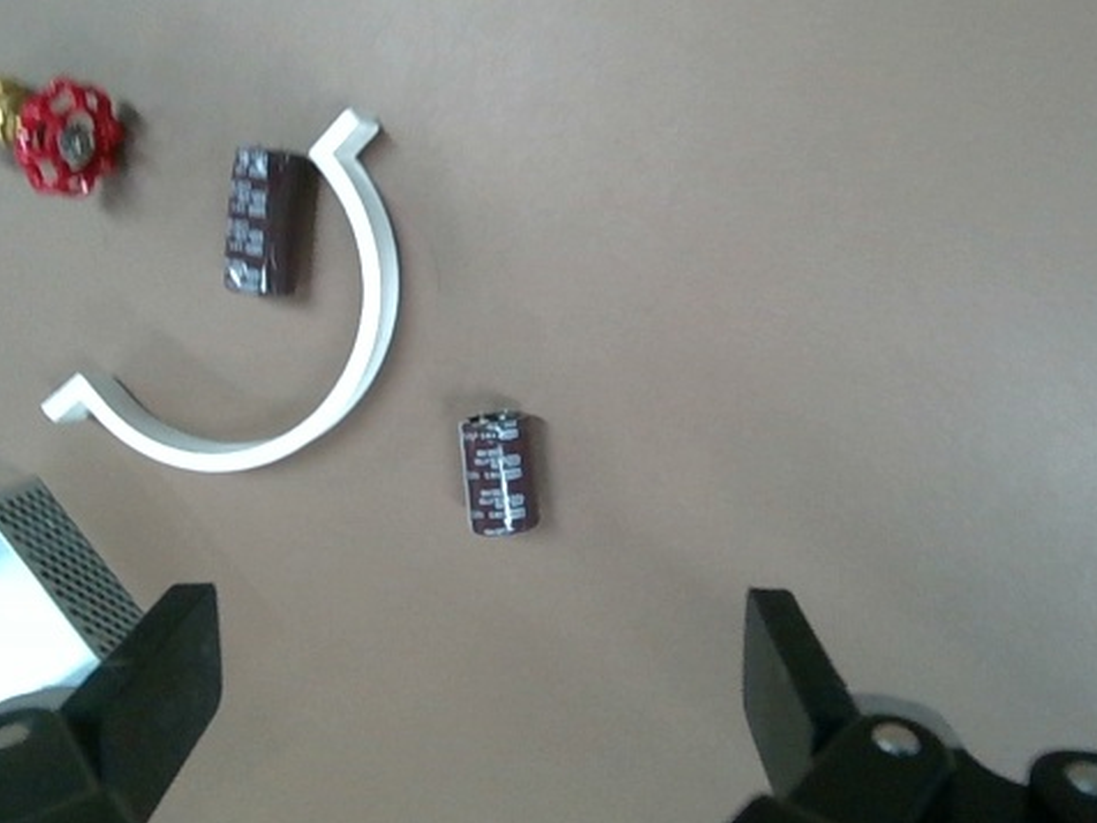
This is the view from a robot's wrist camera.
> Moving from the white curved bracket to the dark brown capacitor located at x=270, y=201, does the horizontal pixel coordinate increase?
Yes.
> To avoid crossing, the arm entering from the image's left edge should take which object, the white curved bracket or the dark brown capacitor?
The white curved bracket.
